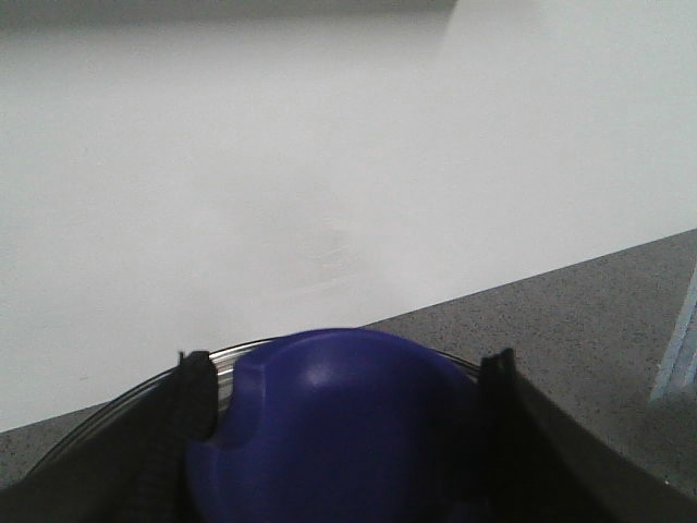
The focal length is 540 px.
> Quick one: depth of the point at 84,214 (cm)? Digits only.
32.7
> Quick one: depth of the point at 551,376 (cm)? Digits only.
41.2
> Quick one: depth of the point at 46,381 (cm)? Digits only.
36.3
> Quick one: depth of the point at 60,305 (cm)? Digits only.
34.4
